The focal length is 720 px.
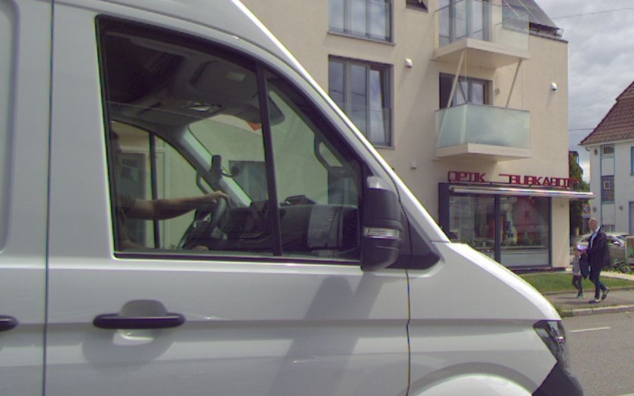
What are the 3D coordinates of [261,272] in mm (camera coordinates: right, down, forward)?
(-172, 236, 2406)

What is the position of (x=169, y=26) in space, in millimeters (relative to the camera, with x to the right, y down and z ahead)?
(-456, -519, 2416)

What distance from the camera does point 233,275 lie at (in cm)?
238

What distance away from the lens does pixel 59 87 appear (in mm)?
3788

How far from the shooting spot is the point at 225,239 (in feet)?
7.94

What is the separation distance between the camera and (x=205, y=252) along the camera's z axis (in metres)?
2.41

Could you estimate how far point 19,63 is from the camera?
3.69 metres

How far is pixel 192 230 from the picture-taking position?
2.37 metres

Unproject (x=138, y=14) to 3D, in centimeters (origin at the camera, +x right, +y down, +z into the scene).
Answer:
(-54, -54, 237)

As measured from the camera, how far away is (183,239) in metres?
2.43

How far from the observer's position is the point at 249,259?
244cm

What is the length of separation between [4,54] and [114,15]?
58.0 inches

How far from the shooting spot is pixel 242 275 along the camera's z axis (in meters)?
2.39

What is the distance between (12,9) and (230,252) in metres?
0.92
